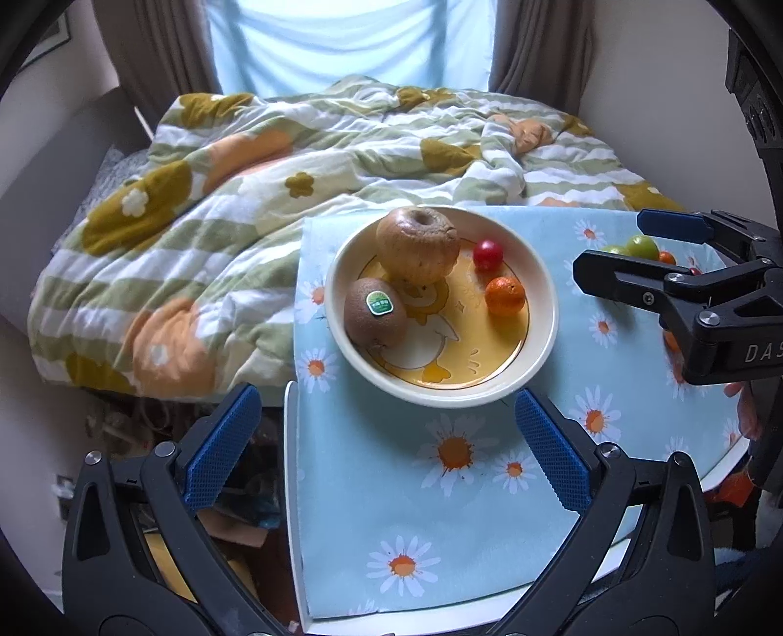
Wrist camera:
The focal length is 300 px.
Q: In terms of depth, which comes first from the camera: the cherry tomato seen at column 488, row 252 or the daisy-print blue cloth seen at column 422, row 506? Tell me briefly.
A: The daisy-print blue cloth, I think.
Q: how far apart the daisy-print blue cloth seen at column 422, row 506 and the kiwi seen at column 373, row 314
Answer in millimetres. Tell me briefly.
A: ~150 millimetres
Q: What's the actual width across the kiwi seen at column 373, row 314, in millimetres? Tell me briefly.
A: Roughly 47 millimetres.
